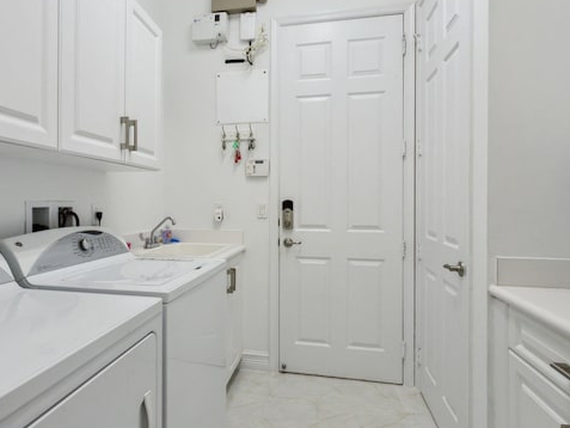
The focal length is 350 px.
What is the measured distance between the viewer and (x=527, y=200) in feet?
4.41

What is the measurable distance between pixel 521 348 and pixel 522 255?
33 cm

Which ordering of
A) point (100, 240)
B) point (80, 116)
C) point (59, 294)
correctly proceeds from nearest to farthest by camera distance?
point (59, 294) < point (80, 116) < point (100, 240)

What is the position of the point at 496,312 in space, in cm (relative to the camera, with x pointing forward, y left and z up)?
(136, -75, -35)

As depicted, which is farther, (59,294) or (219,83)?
(219,83)

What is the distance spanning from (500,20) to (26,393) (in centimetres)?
173

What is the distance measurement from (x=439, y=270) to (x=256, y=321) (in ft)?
4.18

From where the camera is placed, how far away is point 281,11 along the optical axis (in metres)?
2.46

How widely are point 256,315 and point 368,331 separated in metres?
0.77

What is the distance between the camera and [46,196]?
56.9 inches

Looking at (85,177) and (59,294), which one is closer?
(59,294)

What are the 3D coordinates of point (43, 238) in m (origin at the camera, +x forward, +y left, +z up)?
(1.25, 0.92, -0.09)

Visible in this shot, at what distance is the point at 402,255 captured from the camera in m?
2.43

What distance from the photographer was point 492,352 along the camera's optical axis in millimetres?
1370

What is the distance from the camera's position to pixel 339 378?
8.15 feet

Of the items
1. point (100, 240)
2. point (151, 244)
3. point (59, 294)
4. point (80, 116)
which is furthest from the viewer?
point (151, 244)

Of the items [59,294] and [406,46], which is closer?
[59,294]

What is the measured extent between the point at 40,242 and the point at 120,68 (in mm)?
802

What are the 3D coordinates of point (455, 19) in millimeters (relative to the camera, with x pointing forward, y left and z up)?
(1667, -775, 895)

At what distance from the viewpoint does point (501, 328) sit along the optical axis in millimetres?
1328

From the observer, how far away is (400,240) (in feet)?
7.98

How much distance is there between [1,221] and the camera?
1226mm

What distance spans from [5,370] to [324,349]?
2.18 metres
